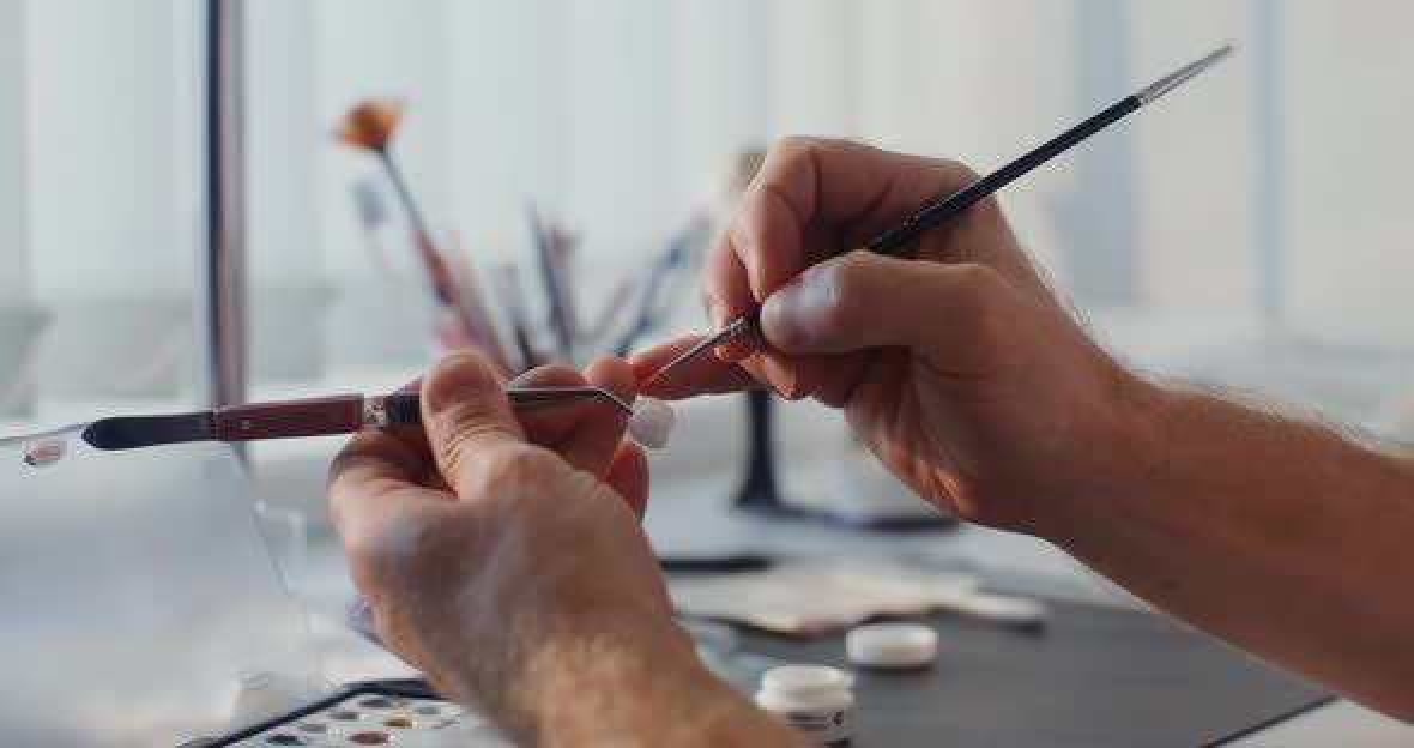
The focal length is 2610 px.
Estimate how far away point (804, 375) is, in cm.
77.9
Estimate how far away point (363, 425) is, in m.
0.681
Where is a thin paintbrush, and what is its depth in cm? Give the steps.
Position in the image: (981, 188)
Endpoints: (655, 375), (1230, 44)
Apparent size = √((1230 − 655)² + (375 − 44)²) = 663 px
Actual size ≈ 19.4 cm
Distance from the camera = focal length × actual size / apparent size = 2610 × 19.4 / 663 = 76.4 cm
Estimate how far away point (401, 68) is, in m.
1.093
